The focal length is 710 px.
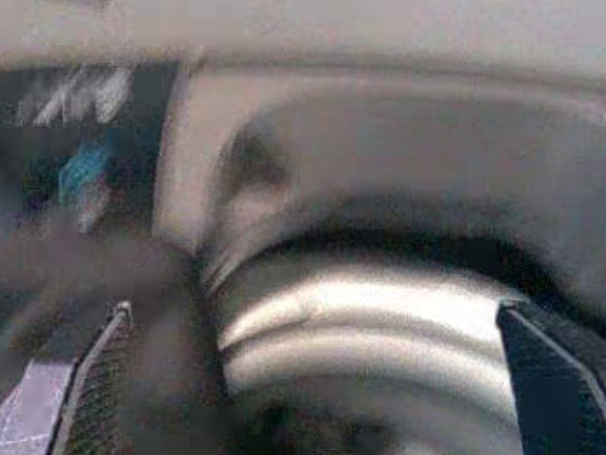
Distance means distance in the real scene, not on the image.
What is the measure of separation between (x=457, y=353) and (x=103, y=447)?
0.40 metres

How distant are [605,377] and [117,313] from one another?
6.5cm

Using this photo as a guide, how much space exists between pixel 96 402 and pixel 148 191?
209 millimetres

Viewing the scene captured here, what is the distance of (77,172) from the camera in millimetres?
289

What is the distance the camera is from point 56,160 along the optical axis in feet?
0.96

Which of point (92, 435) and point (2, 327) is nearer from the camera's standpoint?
point (92, 435)

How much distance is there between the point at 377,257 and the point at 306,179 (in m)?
0.09

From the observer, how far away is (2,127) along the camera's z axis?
29.9 centimetres

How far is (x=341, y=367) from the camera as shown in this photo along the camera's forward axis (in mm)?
455

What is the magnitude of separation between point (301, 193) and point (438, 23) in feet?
0.86

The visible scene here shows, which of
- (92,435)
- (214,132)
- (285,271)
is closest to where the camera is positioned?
(92,435)

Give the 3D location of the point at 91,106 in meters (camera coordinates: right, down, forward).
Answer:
(-0.097, -0.055, 0.314)

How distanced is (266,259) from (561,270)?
179mm

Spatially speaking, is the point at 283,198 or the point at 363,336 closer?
the point at 283,198

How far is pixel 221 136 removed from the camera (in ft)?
1.08

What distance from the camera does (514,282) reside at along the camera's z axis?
0.45m

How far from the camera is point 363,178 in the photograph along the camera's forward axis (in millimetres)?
389

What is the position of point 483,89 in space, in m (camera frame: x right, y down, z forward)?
(0.099, -0.076, 0.397)

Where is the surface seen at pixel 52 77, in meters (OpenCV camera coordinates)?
(-0.118, -0.071, 0.323)

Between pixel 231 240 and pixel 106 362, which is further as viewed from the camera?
pixel 231 240

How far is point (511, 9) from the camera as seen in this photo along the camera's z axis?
0.57 meters

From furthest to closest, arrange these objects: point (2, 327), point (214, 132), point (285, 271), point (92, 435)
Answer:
point (285, 271) → point (214, 132) → point (2, 327) → point (92, 435)

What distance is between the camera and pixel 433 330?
46.0cm
